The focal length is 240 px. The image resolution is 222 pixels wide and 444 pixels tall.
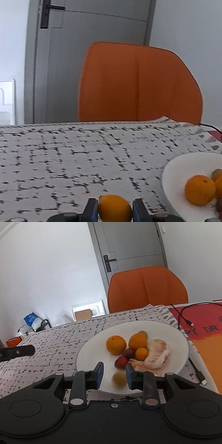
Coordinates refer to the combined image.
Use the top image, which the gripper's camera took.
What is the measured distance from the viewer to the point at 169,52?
867 mm

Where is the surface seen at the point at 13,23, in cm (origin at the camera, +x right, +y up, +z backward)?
(-63.0, 59.3, -140.9)

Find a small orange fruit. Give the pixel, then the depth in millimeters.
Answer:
(115, 211), 124 millimeters

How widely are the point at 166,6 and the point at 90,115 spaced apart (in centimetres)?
123.3

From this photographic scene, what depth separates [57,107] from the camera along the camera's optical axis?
1.697 meters

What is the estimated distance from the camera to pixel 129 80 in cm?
79.1

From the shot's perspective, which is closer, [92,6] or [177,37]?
[177,37]

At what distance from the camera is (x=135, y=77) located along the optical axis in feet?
2.658

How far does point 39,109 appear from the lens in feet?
5.435

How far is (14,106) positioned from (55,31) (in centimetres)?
57.9

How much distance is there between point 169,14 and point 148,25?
238 mm

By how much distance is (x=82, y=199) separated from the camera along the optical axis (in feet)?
0.890

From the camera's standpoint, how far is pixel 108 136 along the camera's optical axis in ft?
1.462

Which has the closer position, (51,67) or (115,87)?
(115,87)

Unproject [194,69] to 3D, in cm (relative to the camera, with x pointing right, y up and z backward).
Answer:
(47.2, 24.5, -130.4)

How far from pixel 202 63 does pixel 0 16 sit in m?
1.269

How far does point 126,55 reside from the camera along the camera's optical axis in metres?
0.796

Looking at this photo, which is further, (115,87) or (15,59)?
(15,59)

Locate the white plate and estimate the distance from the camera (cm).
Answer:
(179, 172), 31.1 cm
